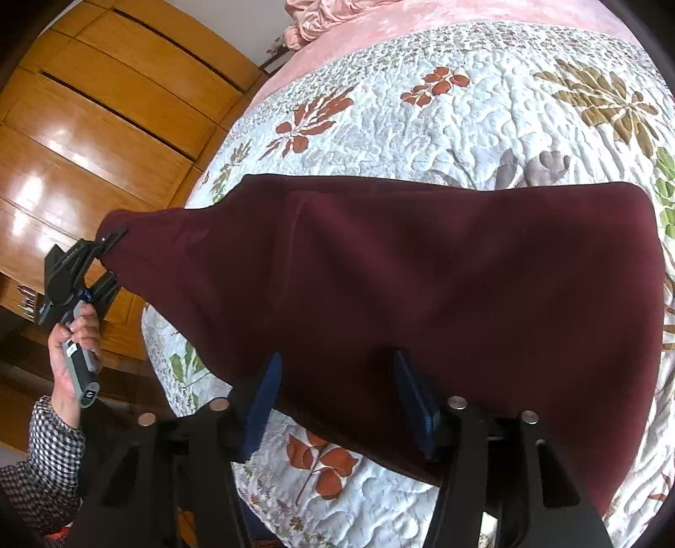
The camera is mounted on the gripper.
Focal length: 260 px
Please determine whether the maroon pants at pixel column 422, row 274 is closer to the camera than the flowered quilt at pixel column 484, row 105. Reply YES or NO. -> YES.
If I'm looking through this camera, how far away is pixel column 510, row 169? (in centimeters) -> Around 13.2 cm.
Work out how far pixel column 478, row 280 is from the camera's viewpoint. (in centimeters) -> Around 11.7 cm.
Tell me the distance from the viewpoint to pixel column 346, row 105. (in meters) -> Around 0.282 m.
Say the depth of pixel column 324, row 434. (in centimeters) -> Around 14.1 cm.
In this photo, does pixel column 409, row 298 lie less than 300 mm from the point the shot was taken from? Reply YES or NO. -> YES.
